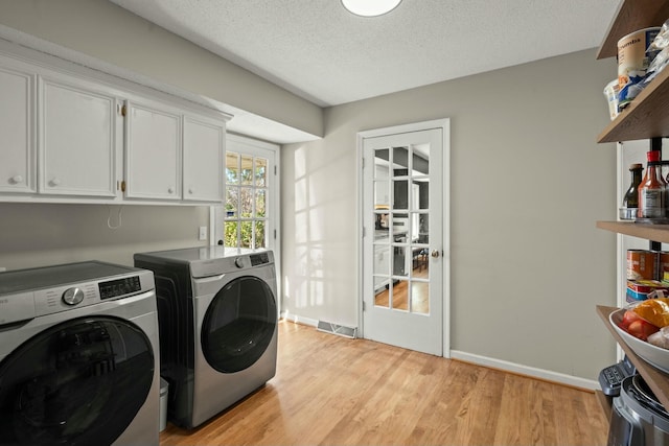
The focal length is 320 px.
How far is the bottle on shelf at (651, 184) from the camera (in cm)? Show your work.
Edge pixels: (653, 150), (653, 219)
True span ≈ 19.8 cm
Span in pixels = 219 - 150 = 69 px
Depth = focal length × true span / span in pixels = 320 × 19.8 / 69 = 91.8 cm
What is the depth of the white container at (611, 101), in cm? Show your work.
Edge pixels: (610, 81), (612, 120)
True span ≈ 12.4 cm
Span in pixels = √((612 - 610)² + (120 - 81)²) = 39 px
Depth = focal length × true span / span in pixels = 320 × 12.4 / 39 = 101.7 cm
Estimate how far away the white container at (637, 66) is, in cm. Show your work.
Edge pixels: (660, 26), (620, 110)
True span ≈ 25.3 cm
Span in pixels = √((660 - 620)² + (110 - 26)²) = 93 px
Depth = focal length × true span / span in pixels = 320 × 25.3 / 93 = 87.1 cm
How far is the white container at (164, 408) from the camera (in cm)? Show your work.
Edge pixels: (163, 378), (163, 431)
True span ≈ 30.1 cm
Span in pixels = 431 - 378 = 53 px
Depth = focal length × true span / span in pixels = 320 × 30.1 / 53 = 181.7 cm
